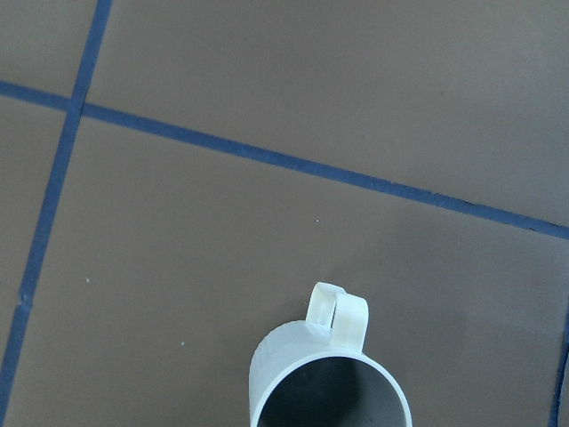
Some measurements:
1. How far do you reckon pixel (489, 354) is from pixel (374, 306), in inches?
3.8 inches
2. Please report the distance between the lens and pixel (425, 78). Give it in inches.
12.6 inches
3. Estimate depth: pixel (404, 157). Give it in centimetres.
31.5 centimetres
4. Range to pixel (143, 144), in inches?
11.6 inches
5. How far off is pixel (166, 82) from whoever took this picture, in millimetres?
298 millimetres
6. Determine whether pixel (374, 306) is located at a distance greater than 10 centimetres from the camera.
Yes
